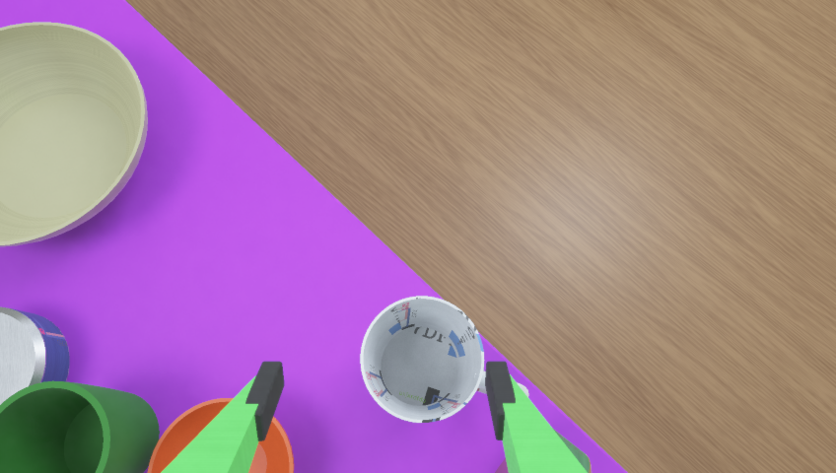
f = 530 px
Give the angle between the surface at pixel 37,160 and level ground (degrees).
0

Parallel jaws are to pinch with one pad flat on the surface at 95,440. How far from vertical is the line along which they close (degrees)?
0

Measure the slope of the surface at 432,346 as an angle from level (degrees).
0

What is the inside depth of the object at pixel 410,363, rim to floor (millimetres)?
84

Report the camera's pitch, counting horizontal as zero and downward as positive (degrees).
73

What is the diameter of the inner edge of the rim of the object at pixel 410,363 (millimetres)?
68

